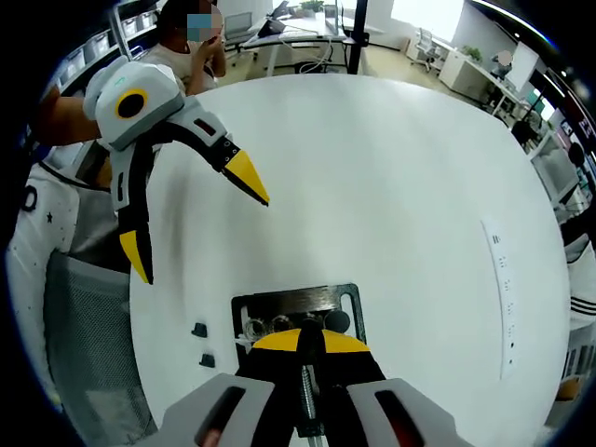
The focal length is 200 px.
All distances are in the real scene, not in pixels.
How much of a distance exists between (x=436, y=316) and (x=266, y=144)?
34.4 centimetres

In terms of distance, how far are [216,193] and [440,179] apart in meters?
0.35

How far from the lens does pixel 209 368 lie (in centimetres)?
17.2

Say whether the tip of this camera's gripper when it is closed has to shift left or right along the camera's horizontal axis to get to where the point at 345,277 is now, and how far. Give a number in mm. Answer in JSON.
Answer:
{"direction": "right", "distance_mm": 38}

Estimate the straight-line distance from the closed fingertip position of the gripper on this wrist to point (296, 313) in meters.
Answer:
0.04

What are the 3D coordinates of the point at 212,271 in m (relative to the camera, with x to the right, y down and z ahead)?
(-0.113, 0.041, 0.213)

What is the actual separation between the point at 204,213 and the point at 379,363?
11.31 inches

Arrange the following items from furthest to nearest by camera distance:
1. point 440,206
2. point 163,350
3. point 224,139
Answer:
point 440,206 > point 163,350 > point 224,139

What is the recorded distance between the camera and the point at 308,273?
0.703 feet

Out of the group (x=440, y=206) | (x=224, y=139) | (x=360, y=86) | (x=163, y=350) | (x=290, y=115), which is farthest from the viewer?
(x=360, y=86)

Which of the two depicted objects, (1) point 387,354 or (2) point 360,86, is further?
(2) point 360,86

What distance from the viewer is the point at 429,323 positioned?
0.627 ft

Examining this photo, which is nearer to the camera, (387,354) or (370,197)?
(387,354)

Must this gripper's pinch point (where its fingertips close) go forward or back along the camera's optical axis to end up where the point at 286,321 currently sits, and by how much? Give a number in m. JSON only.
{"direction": "forward", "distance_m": 0.024}

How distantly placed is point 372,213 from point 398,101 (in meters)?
0.33

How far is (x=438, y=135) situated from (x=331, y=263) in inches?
14.31

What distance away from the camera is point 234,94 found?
1.160 feet

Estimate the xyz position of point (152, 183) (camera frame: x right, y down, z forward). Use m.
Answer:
(-0.277, -0.094, 0.263)

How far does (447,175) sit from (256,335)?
0.37 metres

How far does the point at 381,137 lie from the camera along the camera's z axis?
0.29m

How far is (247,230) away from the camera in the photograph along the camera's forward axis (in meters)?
0.23

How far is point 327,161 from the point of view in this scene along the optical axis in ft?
0.89

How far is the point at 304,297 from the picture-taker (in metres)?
0.16

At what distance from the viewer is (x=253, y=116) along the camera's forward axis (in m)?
0.31

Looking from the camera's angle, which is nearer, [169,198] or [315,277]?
[315,277]

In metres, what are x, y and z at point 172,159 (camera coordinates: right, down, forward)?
(-0.247, -0.142, 0.280)

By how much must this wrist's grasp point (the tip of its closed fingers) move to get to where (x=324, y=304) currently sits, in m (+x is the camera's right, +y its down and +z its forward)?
(0.010, -0.004, 0.036)
